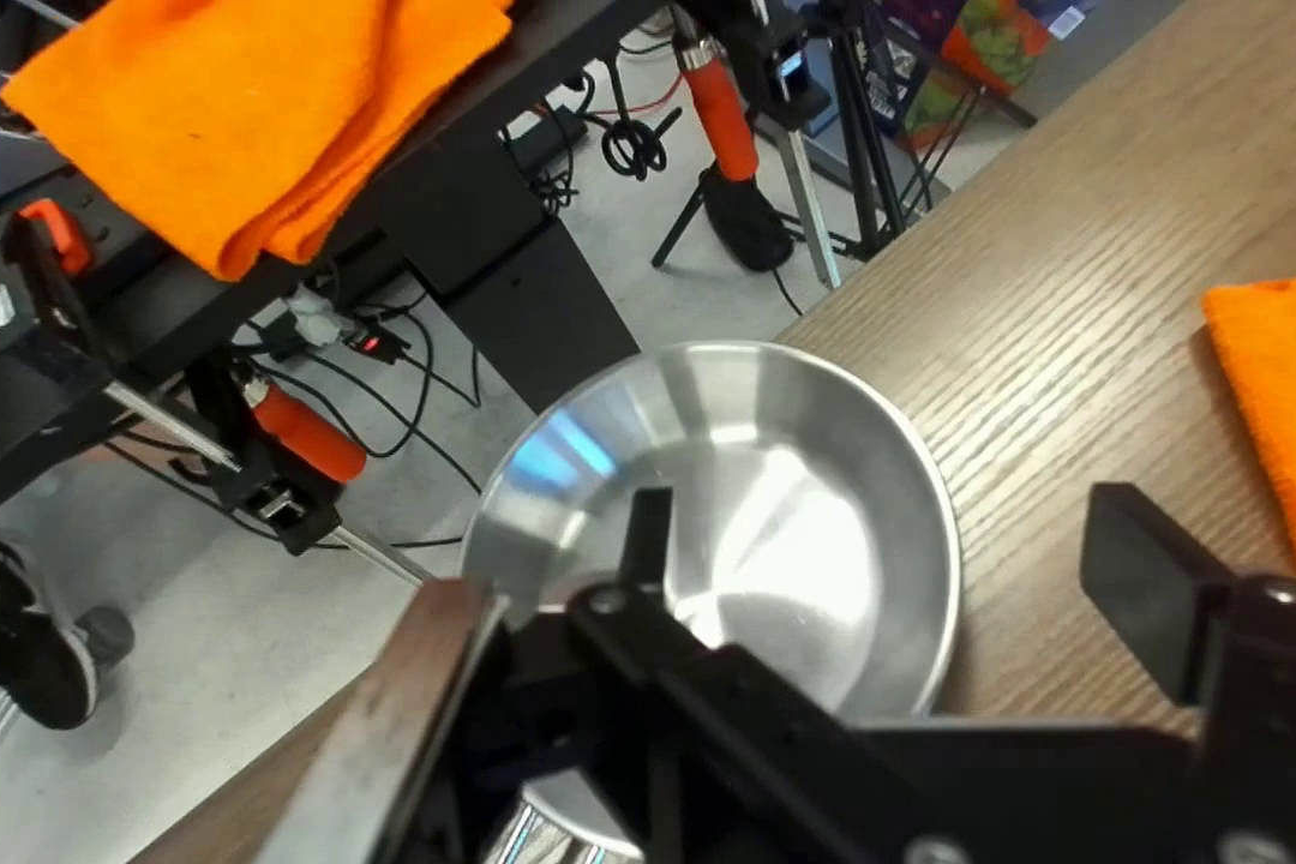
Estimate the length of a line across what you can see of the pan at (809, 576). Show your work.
True size: about 13.5 cm
Edge pixels: (515, 446), (959, 575)
Size in the image = sqrt((959 - 515)^2 + (575 - 446)^2) = 462 px
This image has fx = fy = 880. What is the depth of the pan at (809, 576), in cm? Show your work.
Distance = focal length * true size / size in the image = 880 * 13.5 / 462 = 25.7 cm
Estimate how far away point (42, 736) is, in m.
1.219
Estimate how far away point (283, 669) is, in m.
1.172
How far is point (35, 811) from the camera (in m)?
1.164
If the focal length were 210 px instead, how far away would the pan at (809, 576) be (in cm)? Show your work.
Distance = focal length * true size / size in the image = 210 * 13.5 / 462 = 6.1 cm
